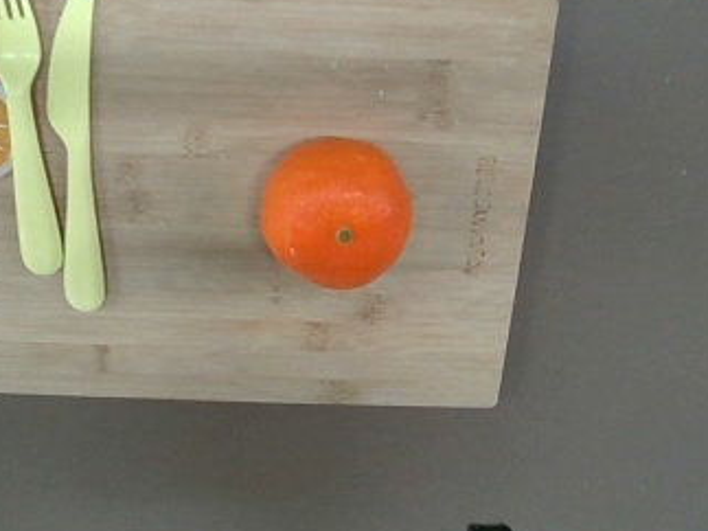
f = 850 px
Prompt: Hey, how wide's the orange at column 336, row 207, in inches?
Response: 2.8 inches.

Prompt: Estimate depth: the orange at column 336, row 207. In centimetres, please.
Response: 39.6 centimetres.

